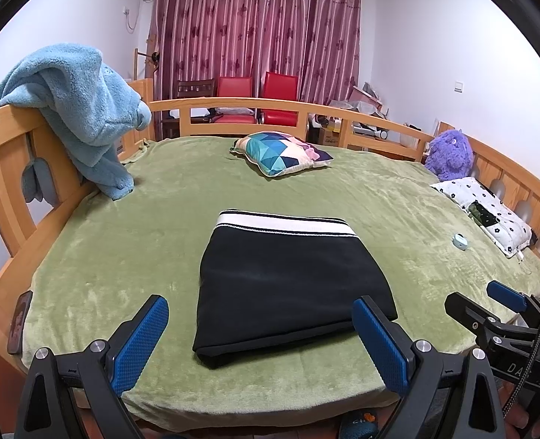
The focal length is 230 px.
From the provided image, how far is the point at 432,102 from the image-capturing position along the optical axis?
1.396 m

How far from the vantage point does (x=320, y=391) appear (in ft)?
0.815

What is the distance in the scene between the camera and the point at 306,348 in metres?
0.304

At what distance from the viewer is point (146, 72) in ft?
6.315

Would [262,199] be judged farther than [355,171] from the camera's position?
No

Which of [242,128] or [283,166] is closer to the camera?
[283,166]

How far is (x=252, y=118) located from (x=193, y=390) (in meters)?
2.022

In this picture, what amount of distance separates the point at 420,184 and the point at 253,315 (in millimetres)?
1222

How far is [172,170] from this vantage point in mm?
833

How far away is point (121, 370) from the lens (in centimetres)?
5.7

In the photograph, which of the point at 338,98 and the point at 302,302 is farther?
the point at 338,98

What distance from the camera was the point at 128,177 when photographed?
663mm

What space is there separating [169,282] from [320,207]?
48.1cm

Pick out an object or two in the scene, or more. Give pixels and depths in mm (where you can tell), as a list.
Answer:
- patterned cushion (283, 153): 846 mm
- green bed cover (115, 242): 450 mm
- blue towel (82, 108): 348 mm
- phone (20, 321)
- wooden bed rail (11, 153)
- black pants (286, 280): 363 mm

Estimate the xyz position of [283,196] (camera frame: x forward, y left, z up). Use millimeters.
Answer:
(721, -41, 74)

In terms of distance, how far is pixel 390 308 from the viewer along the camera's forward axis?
0.340 metres

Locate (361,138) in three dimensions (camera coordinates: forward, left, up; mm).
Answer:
(1307, -580, 518)

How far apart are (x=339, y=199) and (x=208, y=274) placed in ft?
1.763
